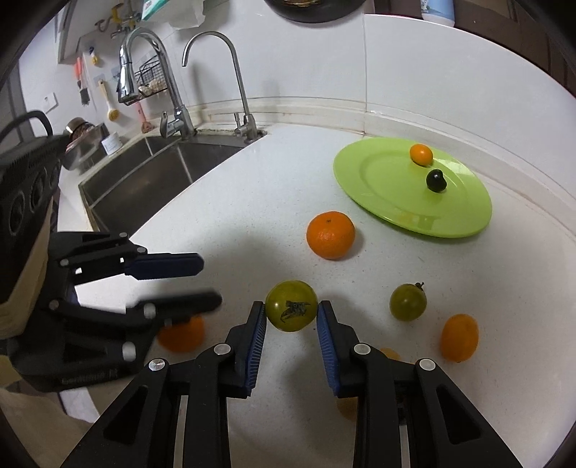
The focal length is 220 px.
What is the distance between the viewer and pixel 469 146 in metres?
0.251

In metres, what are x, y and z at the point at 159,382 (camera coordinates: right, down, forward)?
(-0.043, 0.044, 0.053)

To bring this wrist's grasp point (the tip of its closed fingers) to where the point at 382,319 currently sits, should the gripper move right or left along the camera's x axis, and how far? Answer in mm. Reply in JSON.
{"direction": "right", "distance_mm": 67}

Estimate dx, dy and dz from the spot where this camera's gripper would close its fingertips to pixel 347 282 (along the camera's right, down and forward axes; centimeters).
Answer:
(4.5, -0.8, 4.7)

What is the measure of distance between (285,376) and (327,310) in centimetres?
6.8

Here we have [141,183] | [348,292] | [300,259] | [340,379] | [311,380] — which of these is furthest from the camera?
[141,183]

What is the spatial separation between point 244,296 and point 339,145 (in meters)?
0.291

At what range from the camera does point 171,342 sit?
135 millimetres

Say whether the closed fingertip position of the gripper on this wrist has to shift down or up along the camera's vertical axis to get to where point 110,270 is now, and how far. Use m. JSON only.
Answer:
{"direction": "up", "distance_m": 0.021}

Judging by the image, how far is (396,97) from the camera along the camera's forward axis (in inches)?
11.26

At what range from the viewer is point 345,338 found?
0.084 metres

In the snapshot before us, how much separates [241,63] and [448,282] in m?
0.578

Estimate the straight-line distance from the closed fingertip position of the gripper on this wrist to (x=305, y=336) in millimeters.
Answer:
37

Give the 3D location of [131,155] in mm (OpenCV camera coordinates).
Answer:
(-676, -388, 699)

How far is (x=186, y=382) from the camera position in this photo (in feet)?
0.197

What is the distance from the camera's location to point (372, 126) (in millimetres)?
345

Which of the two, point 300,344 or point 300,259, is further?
point 300,259

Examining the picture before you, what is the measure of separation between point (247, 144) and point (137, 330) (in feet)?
1.359

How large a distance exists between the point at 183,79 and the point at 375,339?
0.810 meters

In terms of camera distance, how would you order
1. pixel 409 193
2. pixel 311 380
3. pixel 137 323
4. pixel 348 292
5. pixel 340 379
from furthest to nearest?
pixel 409 193, pixel 348 292, pixel 311 380, pixel 137 323, pixel 340 379

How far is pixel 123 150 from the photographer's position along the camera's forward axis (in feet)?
2.215

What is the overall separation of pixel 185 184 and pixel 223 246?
264 mm

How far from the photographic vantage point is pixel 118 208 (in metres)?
0.424

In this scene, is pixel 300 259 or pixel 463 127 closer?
pixel 300 259

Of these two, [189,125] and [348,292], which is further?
[189,125]

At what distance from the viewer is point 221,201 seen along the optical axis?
10.63 inches

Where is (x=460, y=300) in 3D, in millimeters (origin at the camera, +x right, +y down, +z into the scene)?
(146, 46, 147)
